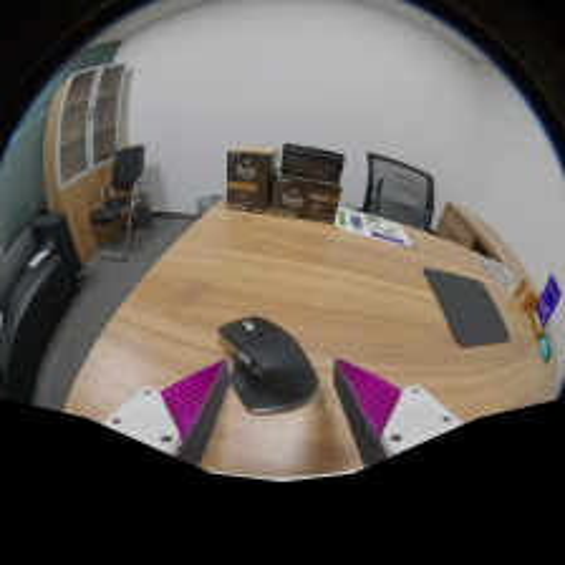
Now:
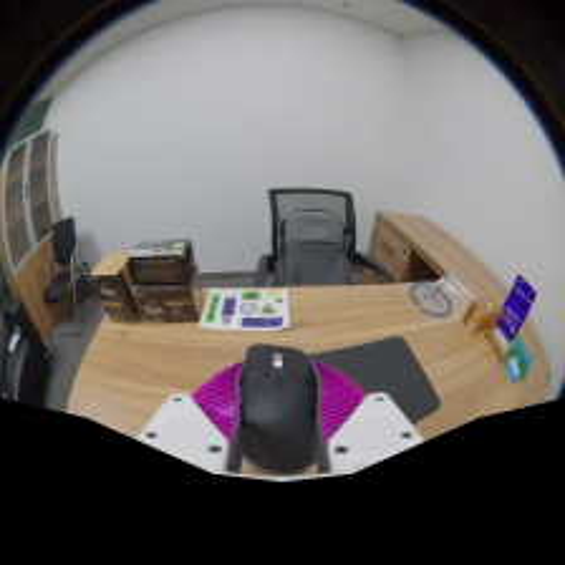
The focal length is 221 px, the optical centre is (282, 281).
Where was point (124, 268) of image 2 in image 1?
[276, 152]
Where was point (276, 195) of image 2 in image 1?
[373, 159]
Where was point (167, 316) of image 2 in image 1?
[303, 210]
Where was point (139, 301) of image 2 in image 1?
[281, 187]
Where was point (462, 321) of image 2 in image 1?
[514, 295]
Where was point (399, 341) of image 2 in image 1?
[480, 285]
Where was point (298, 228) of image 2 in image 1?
[392, 190]
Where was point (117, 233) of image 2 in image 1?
[189, 169]
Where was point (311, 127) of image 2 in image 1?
[399, 113]
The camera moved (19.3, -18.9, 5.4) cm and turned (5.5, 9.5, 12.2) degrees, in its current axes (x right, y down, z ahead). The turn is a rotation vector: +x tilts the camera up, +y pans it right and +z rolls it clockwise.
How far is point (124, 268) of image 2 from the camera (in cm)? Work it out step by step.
Same point in image 1: (276, 152)
Lens distortion: too large to triangulate
Estimated depth ≈ 38.1 cm
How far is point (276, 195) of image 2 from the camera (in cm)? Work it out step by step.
Same point in image 1: (373, 159)
Lens distortion: too large to triangulate
Estimated depth ≈ 96.0 cm
